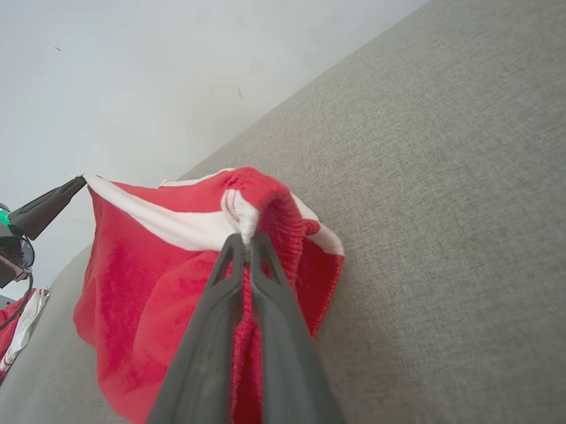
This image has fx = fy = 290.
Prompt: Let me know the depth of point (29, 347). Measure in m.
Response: 0.377 meters

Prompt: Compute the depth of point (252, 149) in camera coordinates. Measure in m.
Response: 0.306 meters

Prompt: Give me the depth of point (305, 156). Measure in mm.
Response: 228 millimeters

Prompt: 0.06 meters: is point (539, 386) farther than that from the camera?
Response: yes

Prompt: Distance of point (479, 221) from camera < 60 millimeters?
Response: no

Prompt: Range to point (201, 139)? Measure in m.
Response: 0.572 meters

